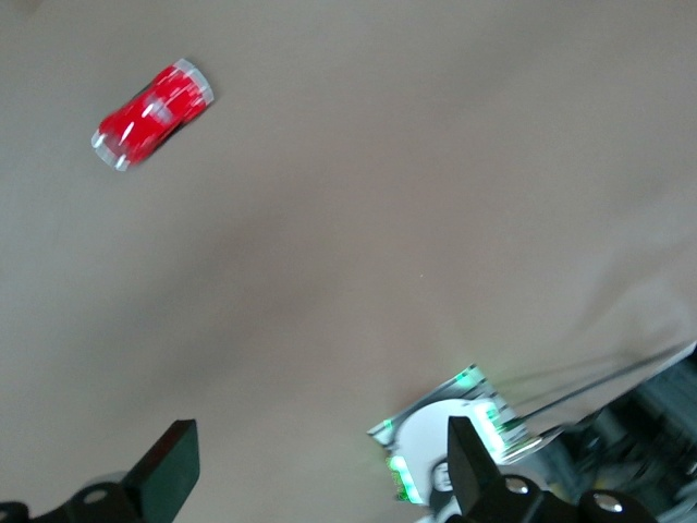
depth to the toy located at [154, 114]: 381 mm
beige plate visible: false
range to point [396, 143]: 459 mm
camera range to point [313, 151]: 447 mm
